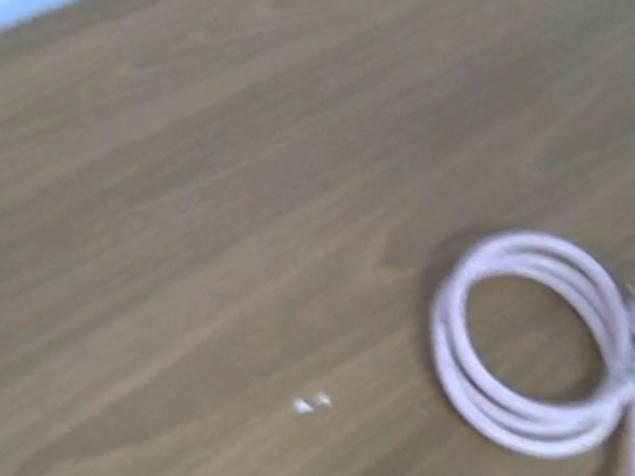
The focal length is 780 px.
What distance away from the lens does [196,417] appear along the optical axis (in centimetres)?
32.1

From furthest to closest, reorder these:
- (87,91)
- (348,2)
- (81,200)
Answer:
(348,2) → (87,91) → (81,200)

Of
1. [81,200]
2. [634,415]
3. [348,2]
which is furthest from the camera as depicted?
[348,2]

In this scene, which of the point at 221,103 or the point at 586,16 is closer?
the point at 221,103

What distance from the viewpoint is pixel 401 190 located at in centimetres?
40.0

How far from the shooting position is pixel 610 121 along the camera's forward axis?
1.482 feet

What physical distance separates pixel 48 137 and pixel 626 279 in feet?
0.979

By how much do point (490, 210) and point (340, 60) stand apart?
12.1 cm

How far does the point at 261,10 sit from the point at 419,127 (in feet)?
0.382

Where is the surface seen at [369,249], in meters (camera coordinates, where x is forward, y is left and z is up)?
(0.378, -0.025, -0.006)

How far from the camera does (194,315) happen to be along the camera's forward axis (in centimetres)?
34.5

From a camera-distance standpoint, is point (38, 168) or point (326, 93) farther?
point (326, 93)

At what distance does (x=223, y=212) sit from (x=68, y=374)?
0.351 ft

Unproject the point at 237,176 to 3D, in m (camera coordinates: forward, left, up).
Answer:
(0.388, 0.040, 0.030)

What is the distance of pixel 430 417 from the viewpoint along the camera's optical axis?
1.110 feet

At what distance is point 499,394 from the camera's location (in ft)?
1.085

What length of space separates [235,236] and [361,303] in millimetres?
68

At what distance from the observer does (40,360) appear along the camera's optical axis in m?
0.322

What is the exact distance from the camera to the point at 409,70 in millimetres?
446

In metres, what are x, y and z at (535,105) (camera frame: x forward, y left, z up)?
(0.448, -0.124, 0.075)

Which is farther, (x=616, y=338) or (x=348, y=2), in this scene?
(x=348, y=2)

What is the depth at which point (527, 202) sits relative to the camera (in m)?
0.410

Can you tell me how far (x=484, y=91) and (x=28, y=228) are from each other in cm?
25.9
